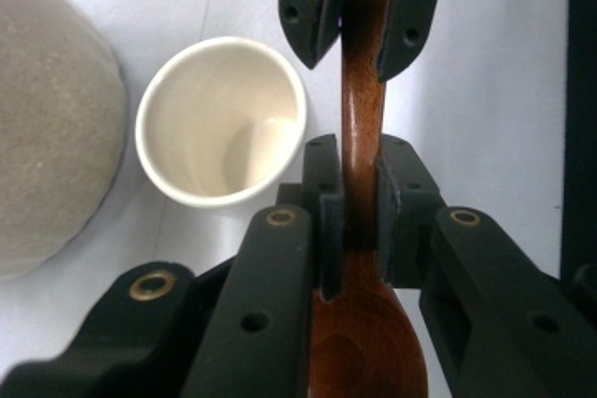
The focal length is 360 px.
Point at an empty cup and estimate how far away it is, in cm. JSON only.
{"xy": [221, 120], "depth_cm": 16.8}
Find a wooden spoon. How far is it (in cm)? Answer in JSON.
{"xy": [362, 141], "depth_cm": 8.7}
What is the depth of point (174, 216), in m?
0.197
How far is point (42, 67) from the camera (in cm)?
13.7
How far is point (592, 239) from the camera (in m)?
0.194
